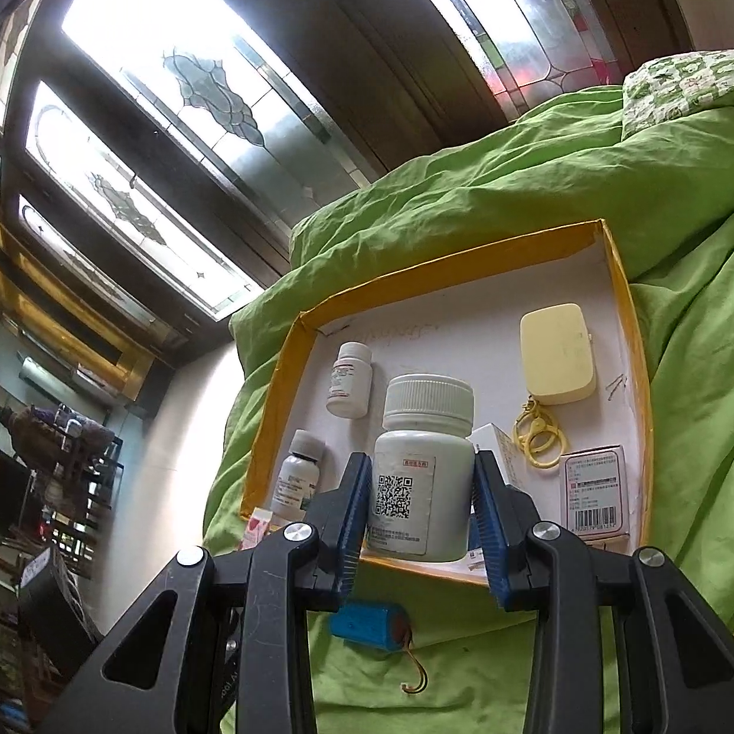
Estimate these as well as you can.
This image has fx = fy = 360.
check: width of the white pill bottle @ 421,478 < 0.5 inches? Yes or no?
No

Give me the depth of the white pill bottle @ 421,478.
4 inches

